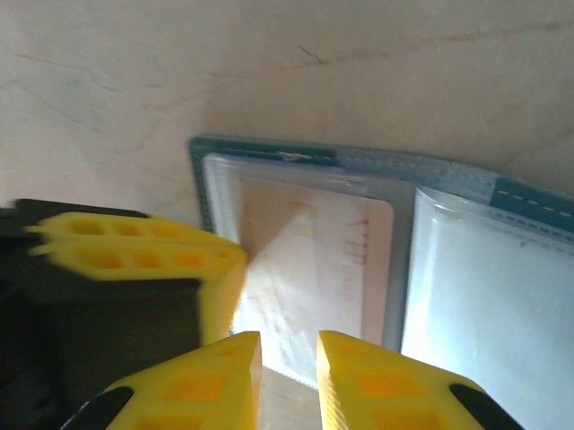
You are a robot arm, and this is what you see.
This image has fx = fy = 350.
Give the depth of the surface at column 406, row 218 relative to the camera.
9.2 centimetres
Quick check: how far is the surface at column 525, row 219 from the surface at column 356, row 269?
4.5 centimetres
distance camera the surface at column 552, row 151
7.6 centimetres
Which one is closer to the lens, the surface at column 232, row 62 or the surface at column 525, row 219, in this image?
The surface at column 525, row 219
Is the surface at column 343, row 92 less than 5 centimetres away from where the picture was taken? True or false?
False
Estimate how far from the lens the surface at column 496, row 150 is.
8.1 centimetres
